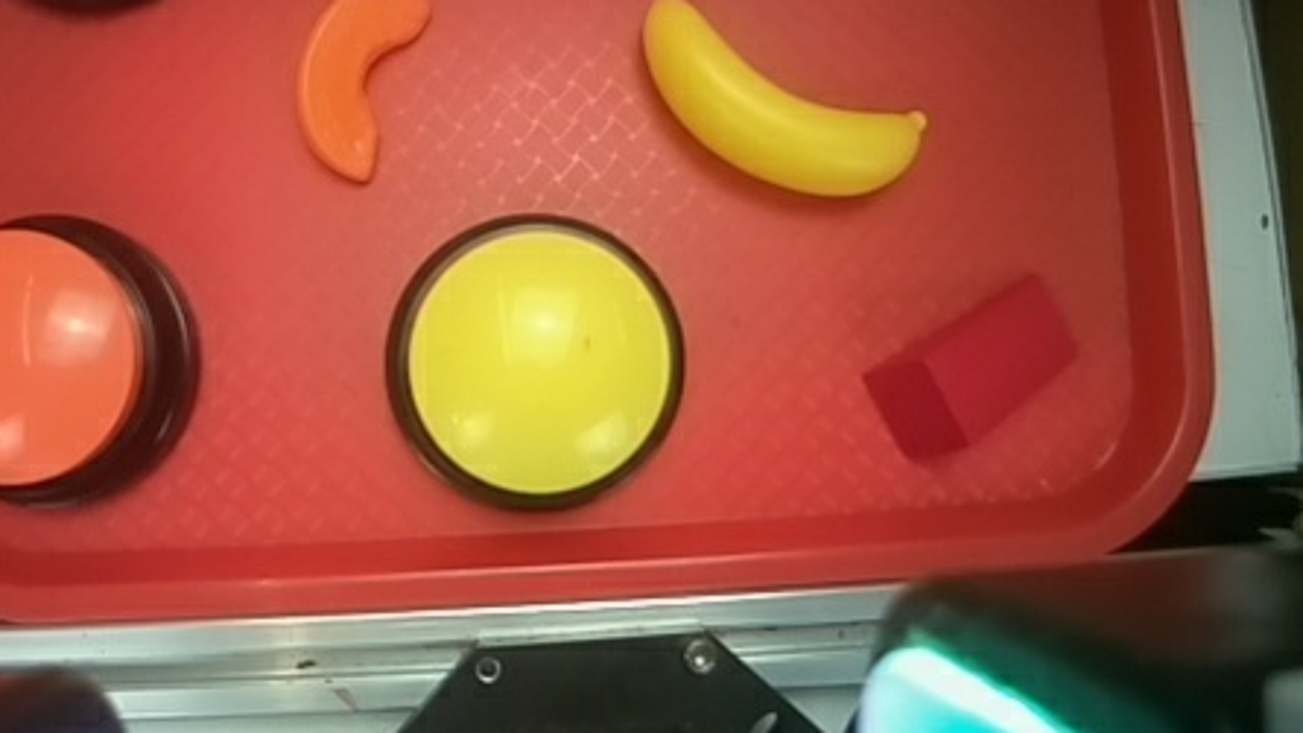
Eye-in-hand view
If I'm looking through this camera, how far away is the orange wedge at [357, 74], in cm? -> 30.0 centimetres
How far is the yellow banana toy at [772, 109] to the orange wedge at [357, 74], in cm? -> 12.8 centimetres
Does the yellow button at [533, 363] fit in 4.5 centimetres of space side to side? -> nope
